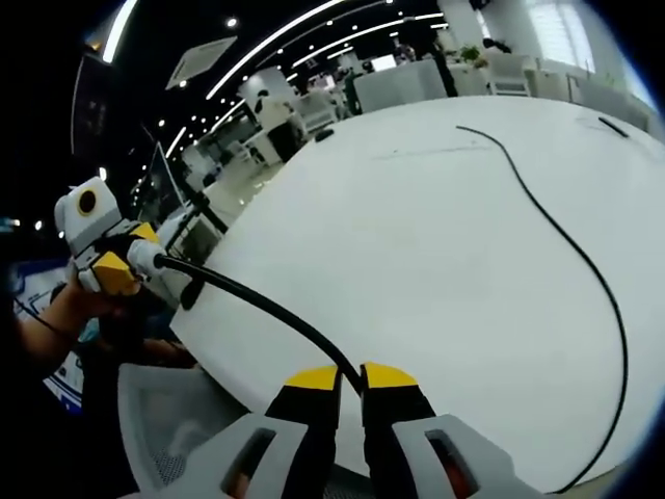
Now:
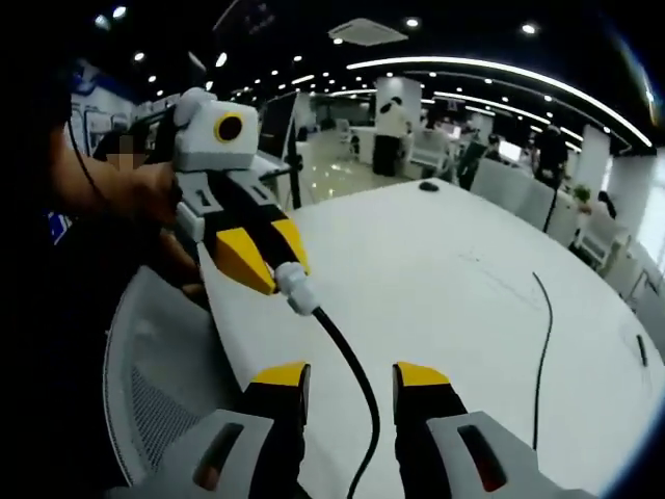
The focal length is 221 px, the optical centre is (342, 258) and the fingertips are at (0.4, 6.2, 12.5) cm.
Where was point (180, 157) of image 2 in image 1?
[74, 245]
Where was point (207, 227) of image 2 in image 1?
[92, 271]
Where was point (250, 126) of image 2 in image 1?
[104, 187]
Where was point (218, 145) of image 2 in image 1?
[87, 219]
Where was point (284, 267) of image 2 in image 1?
[130, 249]
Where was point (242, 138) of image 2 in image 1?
[100, 202]
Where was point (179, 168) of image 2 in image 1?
[78, 254]
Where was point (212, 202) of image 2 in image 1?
[97, 253]
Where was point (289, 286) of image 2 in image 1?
[134, 257]
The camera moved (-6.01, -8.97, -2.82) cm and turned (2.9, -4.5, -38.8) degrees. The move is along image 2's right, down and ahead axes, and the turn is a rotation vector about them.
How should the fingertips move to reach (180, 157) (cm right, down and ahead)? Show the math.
Same point in image 1: (74, 245)
Lens distortion: too large to triangulate
Depth ≈ 13.8 cm
Right of the camera ≈ -14.1 cm
Down from the camera ≈ -8.8 cm
From the fingertips = (right, down, depth) - fingertips = (-14.1, -8.8, 13.8) - (0.4, 6.2, 12.5) = (-14.5, -15.0, 1.3) cm
Would the fingertips close on that exact spot? no
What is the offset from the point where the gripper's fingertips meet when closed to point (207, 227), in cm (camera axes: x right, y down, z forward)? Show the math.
Same point in image 1: (92, 271)
Lens distortion: too large to triangulate
Depth ≈ 13.5 cm
Right of the camera ≈ -9.6 cm
Down from the camera ≈ -2.3 cm
From the fingertips = (right, down, depth) - fingertips = (-9.6, -2.3, 13.5) - (0.4, 6.2, 12.5) = (-10.0, -8.5, 1.0) cm
Would the fingertips close on that exact spot? no
